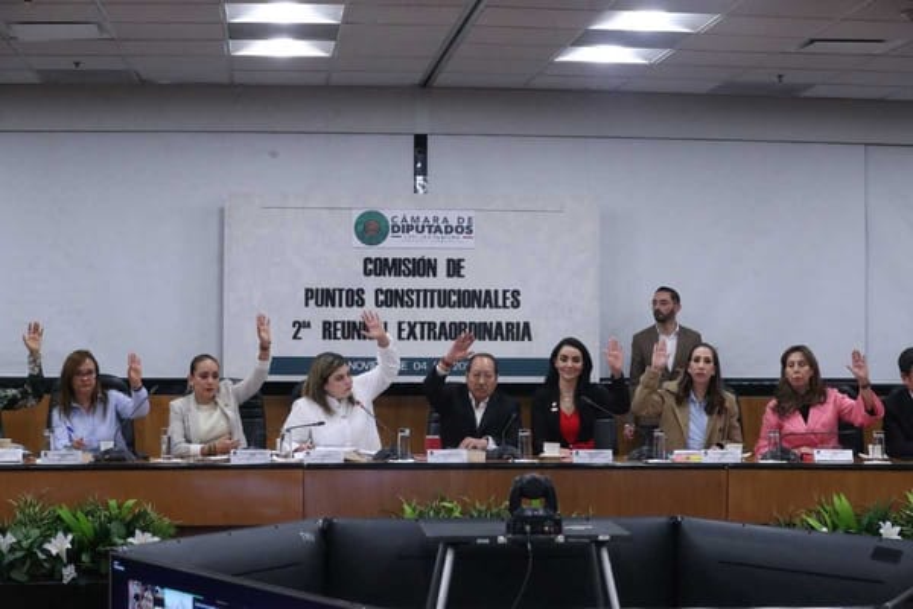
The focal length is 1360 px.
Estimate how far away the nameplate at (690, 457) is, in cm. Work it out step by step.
Opposite edges: (671, 456), (704, 456)
Actual size across the view: about 14.0 cm
Size in the image = 704 - 671 = 33 px
Depth = focal length * actual size / size in the image = 1360 * 14.0 / 33 = 577.0 cm
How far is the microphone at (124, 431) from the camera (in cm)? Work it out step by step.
Opposite edges: (126, 388), (118, 459)
Actual size across the view: about 29.5 cm
Size in the image = sqrt((126 - 118)^2 + (459 - 388)^2) = 71 px
Depth = focal length * actual size / size in the image = 1360 * 29.5 / 71 = 565.1 cm
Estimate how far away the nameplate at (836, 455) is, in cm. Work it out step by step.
Opposite edges: (812, 455), (854, 456)
Actual size across the view: about 17.6 cm
Size in the image = sqrt((854 - 812)^2 + (456 - 455)^2) = 42 px
Depth = focal length * actual size / size in the image = 1360 * 17.6 / 42 = 569.9 cm
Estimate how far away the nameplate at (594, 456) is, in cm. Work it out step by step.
Opposite edges: (570, 456), (613, 456)
Actual size across the view: about 18.0 cm
Size in the image = 613 - 570 = 43 px
Depth = focal length * actual size / size in the image = 1360 * 18.0 / 43 = 569.3 cm
